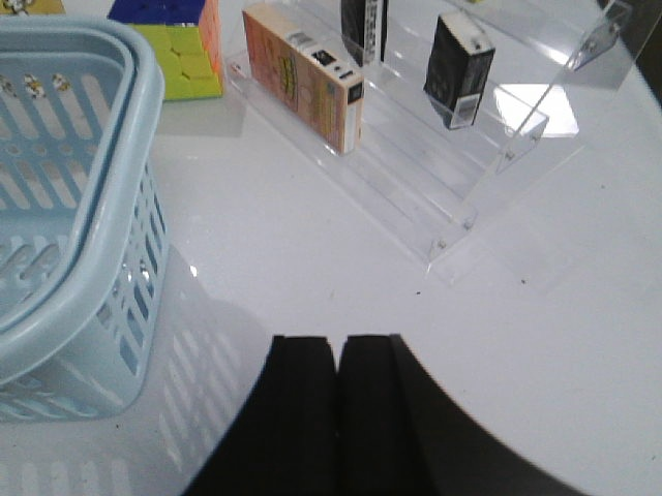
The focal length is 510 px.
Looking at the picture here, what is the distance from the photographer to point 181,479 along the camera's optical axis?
1.104 ft

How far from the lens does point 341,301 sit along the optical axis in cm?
41.1

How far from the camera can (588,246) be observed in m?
0.444

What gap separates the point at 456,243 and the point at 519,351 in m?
0.104

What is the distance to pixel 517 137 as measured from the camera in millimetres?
378

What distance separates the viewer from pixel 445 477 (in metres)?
0.068

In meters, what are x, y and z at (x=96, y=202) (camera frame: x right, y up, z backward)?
(-0.106, 0.016, -0.236)

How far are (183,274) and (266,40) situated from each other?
0.782ft

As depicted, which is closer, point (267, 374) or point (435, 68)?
point (267, 374)

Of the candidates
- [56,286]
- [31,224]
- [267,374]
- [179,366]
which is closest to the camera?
[267,374]

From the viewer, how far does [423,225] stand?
45.5 cm

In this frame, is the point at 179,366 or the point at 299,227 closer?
the point at 179,366

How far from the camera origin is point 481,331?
1.302 ft

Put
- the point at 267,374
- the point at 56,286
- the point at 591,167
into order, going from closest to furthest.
the point at 267,374 < the point at 56,286 < the point at 591,167

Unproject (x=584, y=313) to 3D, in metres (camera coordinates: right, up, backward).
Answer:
(0.203, -0.061, -0.406)

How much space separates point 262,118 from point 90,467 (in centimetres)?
34.9

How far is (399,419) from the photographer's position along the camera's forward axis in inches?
3.41

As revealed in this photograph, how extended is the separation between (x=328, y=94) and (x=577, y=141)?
0.261 metres

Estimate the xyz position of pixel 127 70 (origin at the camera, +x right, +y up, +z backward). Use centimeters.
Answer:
(-11.3, 9.3, -28.9)

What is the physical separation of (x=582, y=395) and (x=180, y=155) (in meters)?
0.404

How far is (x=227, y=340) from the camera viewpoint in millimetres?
390

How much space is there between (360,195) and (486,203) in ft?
0.381

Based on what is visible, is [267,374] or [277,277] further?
[277,277]
